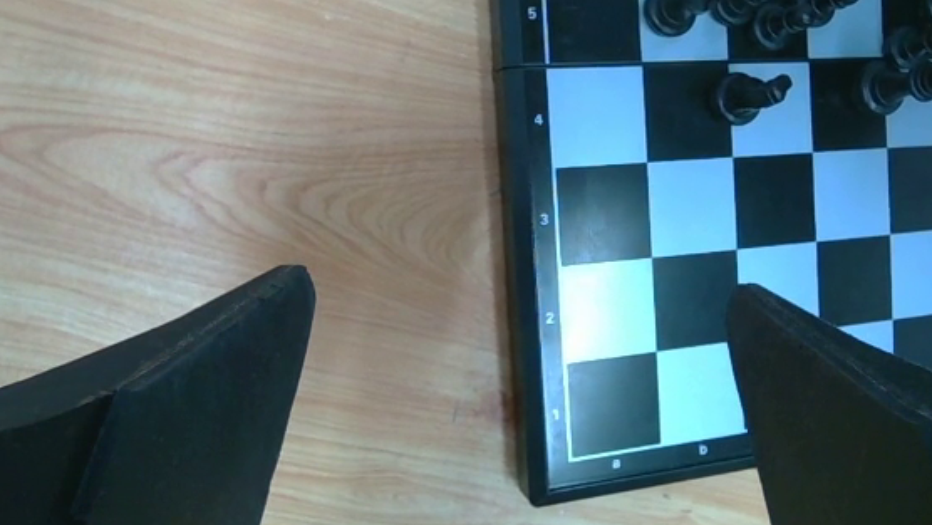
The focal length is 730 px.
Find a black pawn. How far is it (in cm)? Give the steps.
Location: (745, 94)
Endpoints: (714, 97), (779, 101)
Size in pixels = √((779 − 714)² + (101 − 97)²) = 65 px
Actual size ≈ 2.1 cm
Distance from the camera = focal length × actual size ÷ size in pixels = 730 × 2.1 ÷ 65 = 23.6 cm
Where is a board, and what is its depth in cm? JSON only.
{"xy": [884, 215], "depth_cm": 26.2}
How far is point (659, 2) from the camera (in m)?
0.234
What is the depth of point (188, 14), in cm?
21.7
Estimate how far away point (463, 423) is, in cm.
24.3
